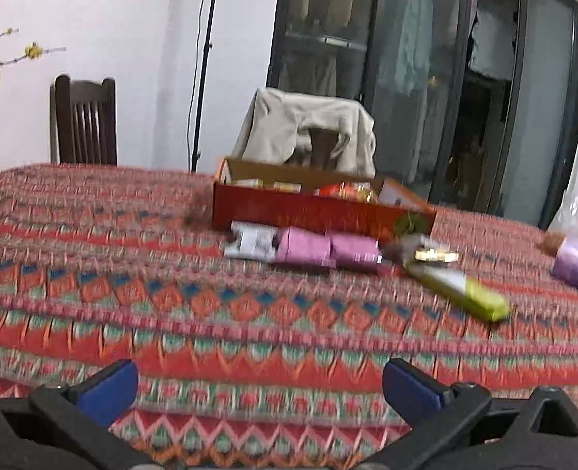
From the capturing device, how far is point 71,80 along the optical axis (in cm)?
85.7

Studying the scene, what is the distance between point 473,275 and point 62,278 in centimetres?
52.4

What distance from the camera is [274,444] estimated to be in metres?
0.20

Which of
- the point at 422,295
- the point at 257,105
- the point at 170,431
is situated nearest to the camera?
the point at 170,431

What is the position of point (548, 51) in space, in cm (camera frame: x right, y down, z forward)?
(184.6, -133.0, 204.5)

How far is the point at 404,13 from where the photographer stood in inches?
91.65

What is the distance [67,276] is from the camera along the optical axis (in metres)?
0.34

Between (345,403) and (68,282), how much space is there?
273 millimetres

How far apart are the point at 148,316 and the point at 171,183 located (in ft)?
1.54

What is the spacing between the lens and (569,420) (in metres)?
0.07

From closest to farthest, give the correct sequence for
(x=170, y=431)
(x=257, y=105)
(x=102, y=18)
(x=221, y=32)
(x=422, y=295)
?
(x=170, y=431) < (x=422, y=295) < (x=102, y=18) < (x=257, y=105) < (x=221, y=32)

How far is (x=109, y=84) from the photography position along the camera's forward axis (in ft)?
3.77

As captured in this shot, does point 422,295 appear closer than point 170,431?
No

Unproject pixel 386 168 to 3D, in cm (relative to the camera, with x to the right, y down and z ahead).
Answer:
(70.7, -48.9, 272.3)

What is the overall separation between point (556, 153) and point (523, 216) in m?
0.55

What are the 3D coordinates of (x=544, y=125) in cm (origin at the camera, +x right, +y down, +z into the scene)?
(181.1, -80.4, 222.2)

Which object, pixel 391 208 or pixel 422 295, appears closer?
pixel 422 295

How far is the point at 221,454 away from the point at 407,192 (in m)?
0.56

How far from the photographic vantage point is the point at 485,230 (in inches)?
31.08

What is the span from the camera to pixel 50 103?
2.723 ft

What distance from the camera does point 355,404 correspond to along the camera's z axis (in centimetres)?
24.4

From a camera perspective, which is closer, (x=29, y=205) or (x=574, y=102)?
(x=29, y=205)

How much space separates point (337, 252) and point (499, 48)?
10.428 ft
